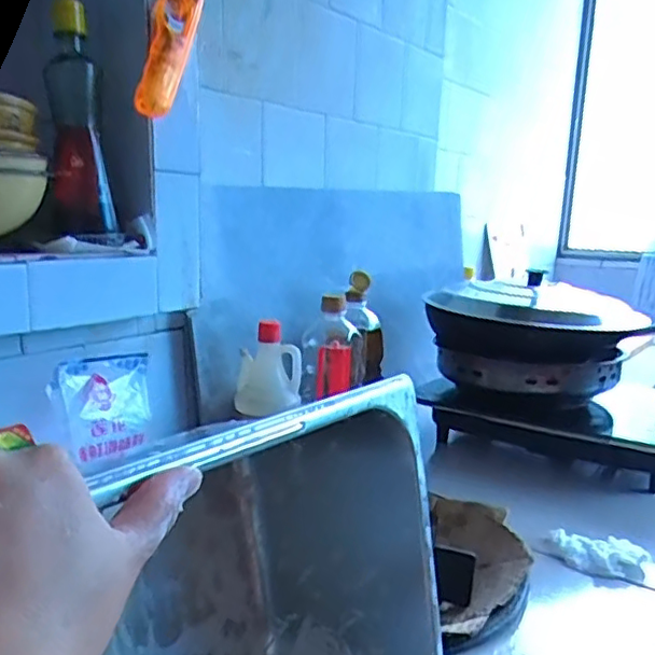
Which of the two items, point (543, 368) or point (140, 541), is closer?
point (140, 541)

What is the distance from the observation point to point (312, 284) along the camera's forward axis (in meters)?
1.05

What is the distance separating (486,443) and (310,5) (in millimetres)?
708

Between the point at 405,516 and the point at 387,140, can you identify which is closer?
the point at 405,516

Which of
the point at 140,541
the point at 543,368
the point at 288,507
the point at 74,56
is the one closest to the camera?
the point at 140,541

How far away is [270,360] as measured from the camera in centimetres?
84.6

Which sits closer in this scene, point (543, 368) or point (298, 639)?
point (298, 639)

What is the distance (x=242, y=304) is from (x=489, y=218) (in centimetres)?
117.3

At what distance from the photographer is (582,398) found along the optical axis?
0.96 meters

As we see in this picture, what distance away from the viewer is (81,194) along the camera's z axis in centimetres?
65.1

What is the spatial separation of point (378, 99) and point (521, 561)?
811 millimetres

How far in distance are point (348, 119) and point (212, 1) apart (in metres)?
0.32

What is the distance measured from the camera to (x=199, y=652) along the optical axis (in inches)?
17.88

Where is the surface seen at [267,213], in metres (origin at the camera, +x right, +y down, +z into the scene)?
(-0.088, -0.163, 0.962)

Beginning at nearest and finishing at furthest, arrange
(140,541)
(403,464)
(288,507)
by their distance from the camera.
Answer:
1. (140,541)
2. (403,464)
3. (288,507)

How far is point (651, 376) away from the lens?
196.0 cm

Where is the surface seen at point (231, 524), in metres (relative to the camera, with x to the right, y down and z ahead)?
(-0.075, 0.152, 0.490)

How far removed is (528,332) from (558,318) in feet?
0.15

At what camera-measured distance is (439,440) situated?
109.1cm

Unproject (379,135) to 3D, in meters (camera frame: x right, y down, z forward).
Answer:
(0.089, -0.331, 1.166)

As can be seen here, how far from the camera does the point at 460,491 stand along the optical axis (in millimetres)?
1158

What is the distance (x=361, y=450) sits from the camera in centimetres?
42.9

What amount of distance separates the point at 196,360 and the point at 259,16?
46.9 cm
